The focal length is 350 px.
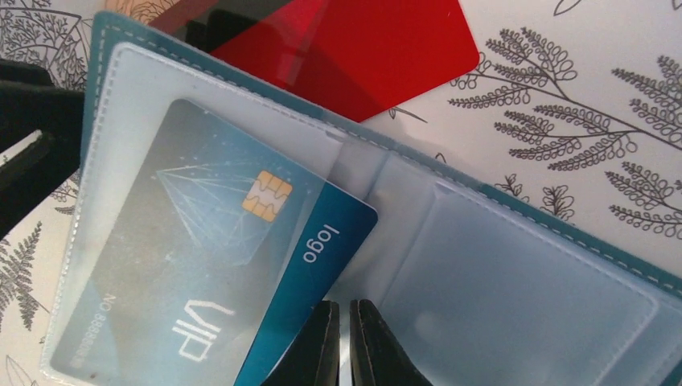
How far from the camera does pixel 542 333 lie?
8.5 cm

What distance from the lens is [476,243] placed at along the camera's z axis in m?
0.083

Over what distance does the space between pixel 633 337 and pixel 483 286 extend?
0.115 feet

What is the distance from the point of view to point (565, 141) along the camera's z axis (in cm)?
7.9

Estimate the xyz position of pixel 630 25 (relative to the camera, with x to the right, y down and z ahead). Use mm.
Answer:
(61, -36, 72)

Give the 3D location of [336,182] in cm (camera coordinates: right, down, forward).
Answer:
(-0.1, -0.3, 8.3)

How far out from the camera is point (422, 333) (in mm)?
91

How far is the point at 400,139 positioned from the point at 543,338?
6.1 centimetres

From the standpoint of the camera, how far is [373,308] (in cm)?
8.5

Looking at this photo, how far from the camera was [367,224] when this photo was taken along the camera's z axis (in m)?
0.084

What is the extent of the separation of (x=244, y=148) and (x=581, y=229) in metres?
0.081

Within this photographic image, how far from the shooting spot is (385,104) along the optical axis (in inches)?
3.48

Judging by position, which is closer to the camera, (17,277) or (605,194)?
(605,194)

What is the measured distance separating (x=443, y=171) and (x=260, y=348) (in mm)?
69

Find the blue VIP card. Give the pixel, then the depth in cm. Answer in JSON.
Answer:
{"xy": [233, 265], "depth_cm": 8.7}

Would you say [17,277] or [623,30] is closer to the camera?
[623,30]

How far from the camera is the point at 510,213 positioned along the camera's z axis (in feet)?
0.269

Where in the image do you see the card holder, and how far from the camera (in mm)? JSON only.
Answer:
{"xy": [523, 310], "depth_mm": 84}
